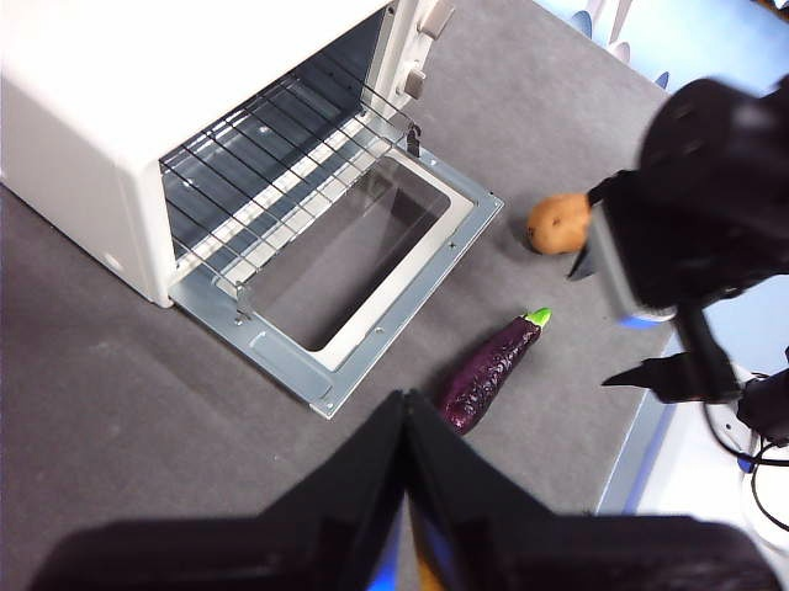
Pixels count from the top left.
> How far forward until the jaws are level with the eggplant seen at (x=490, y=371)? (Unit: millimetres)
333 mm.
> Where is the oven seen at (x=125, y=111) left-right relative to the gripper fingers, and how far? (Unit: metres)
Left 0.15 m.
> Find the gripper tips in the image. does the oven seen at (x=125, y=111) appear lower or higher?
Higher.
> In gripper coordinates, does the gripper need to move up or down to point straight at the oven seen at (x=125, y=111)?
Up.
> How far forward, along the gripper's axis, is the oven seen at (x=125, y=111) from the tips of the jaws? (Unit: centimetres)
22 cm.
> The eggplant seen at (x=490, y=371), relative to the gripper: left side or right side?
Right.
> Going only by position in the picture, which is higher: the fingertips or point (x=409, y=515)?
The fingertips.
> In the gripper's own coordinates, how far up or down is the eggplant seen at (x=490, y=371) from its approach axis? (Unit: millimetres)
Down 163 mm.
